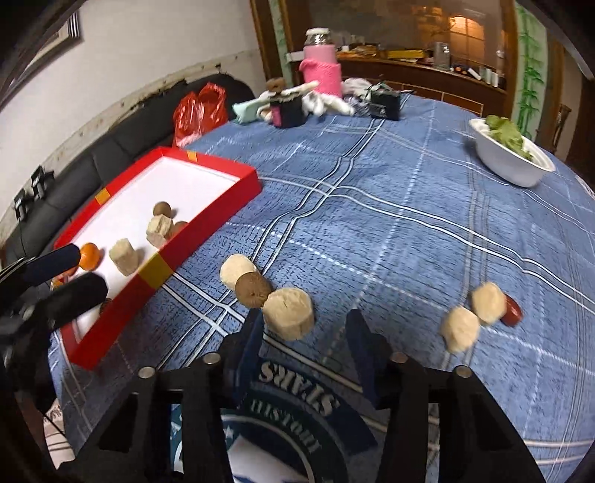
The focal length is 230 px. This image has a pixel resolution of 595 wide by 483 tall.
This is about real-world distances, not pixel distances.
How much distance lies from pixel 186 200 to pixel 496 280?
32.0 centimetres

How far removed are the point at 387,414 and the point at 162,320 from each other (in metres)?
0.169

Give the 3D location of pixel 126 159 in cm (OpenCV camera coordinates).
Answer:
(-86.2, -47.0, 79.6)

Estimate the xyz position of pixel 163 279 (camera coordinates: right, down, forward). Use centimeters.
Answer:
(-12.1, 2.0, 17.1)

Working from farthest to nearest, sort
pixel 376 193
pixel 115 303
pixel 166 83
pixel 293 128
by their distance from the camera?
pixel 166 83
pixel 293 128
pixel 376 193
pixel 115 303

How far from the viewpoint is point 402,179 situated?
216 millimetres

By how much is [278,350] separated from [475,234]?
0.614ft

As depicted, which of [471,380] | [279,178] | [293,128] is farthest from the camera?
[293,128]

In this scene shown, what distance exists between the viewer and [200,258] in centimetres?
18.7

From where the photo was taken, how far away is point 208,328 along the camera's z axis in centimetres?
14.1

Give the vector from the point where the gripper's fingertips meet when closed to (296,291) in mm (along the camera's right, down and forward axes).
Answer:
(-5, -15, 10)

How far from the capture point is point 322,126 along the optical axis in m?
0.328

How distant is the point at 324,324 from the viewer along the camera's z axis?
0.137 meters

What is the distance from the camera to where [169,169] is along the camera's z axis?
304 millimetres

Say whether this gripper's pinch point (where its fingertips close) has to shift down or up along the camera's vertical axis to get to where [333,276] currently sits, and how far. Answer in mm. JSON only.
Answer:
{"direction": "up", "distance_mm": 22}

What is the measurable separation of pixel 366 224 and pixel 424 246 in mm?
51

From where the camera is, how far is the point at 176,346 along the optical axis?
0.134 m

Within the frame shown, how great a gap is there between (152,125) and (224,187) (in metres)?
1.105

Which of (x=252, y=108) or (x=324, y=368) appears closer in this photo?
(x=324, y=368)

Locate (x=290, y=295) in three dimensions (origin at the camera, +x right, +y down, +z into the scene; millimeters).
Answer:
(-8, 24, 136)

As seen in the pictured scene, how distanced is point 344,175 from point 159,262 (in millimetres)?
197

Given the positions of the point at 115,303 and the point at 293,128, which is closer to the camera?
the point at 115,303

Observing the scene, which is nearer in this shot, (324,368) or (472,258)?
(324,368)

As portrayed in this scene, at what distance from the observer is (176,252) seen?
0.572ft

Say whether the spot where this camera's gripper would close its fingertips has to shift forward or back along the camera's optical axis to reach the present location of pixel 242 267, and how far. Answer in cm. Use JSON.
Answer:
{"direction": "forward", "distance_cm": 2.6}

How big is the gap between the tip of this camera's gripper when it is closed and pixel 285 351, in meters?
0.024

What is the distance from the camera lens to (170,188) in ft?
0.866
